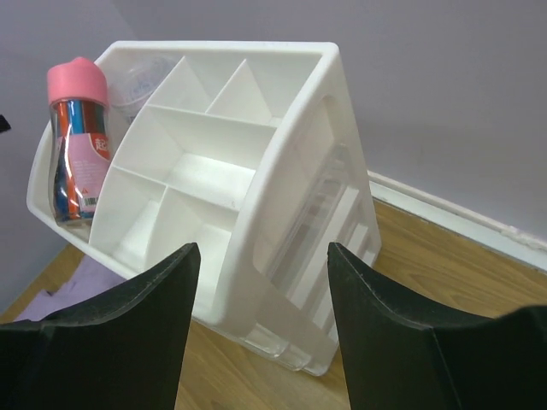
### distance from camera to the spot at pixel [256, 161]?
About 0.235 m

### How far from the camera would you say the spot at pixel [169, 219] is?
About 0.213 m

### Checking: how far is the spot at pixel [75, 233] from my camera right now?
About 0.250 m

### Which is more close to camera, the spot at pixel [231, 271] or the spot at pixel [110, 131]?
The spot at pixel [231, 271]

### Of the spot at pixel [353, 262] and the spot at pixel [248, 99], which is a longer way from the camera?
The spot at pixel [248, 99]

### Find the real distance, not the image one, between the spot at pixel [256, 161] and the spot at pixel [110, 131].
About 0.136 m

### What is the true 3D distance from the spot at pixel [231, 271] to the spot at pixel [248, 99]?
About 0.134 m

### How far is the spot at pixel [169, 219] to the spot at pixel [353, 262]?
About 0.136 m

